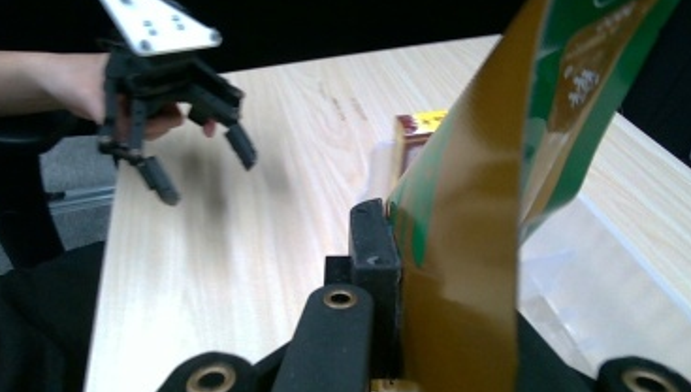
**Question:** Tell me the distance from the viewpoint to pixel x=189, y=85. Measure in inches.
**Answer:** 14 in

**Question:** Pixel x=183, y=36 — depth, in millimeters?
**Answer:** 295 mm

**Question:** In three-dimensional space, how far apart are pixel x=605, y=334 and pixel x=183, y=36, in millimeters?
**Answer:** 366 mm

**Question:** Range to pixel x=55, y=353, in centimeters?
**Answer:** 36 cm

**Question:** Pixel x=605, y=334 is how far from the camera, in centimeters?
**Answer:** 28 cm

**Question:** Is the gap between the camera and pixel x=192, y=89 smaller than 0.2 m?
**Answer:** no

